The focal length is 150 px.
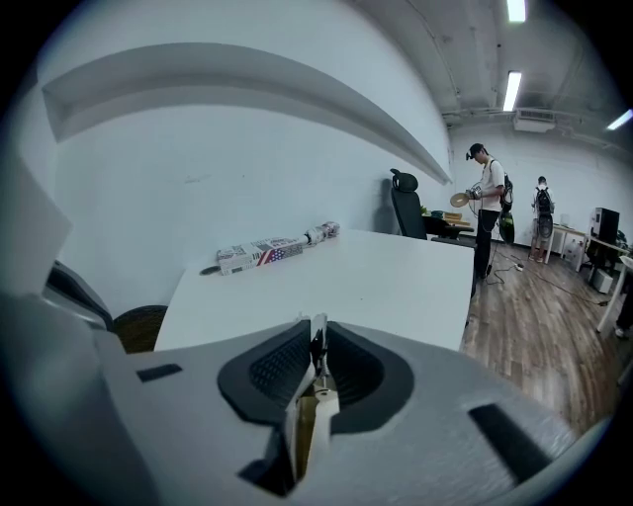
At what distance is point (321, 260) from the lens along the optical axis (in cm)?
42.0

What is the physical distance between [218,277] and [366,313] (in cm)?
36.5

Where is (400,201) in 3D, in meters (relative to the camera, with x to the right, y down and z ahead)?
(0.563, -0.338, 0.913)

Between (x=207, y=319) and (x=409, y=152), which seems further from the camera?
(x=409, y=152)

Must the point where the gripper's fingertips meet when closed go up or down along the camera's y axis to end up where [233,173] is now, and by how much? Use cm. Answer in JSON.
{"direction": "up", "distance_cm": 32.7}

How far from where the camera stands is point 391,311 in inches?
7.73

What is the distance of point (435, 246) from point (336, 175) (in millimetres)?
580

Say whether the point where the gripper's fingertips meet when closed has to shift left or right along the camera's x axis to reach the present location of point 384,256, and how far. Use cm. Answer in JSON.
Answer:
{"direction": "right", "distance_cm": 20.1}

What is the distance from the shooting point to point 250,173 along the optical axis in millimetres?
491

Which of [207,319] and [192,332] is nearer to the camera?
[192,332]

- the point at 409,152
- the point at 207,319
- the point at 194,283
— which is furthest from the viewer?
the point at 409,152

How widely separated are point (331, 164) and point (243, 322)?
0.779m

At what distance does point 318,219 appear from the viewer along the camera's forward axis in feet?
2.382

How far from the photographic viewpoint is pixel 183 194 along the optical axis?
1.208 ft

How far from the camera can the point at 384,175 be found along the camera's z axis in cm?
103.3

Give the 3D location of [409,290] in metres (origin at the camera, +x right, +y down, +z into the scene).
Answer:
(0.168, 0.072, 0.241)

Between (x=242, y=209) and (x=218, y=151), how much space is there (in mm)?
224

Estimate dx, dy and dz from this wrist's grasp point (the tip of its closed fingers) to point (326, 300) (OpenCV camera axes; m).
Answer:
(0.023, 0.031, 0.134)

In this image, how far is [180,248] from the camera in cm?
39.3

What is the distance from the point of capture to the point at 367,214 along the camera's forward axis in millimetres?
972

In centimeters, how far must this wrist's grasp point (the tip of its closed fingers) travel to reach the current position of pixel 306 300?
14.2

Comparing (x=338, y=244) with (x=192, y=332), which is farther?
(x=338, y=244)

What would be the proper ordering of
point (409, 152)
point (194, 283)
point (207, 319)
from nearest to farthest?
point (207, 319) < point (194, 283) < point (409, 152)

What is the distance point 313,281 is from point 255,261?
197 mm

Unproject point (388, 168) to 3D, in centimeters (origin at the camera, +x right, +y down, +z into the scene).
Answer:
(57.5, -66.7, 105.5)

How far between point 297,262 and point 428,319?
33.6cm

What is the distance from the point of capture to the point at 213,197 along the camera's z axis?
1.413 feet
